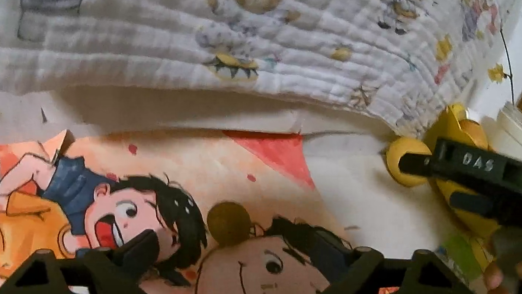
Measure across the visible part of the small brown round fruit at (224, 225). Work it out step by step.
Actual size ≈ 2.9 cm
Endpoints: (210, 233), (248, 213)
Size in pixels = √((248 − 210)² + (233 − 213)²) = 43 px
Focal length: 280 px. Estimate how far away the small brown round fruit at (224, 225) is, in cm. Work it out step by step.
Depth = focal length × actual size / size in pixels = 280 × 2.9 / 43 = 18.9 cm
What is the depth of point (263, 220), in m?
0.20
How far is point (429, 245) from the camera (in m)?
0.22
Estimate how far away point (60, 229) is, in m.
0.14
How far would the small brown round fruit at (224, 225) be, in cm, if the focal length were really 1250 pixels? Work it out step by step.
Depth = focal length × actual size / size in pixels = 1250 × 2.9 / 43 = 84.3 cm
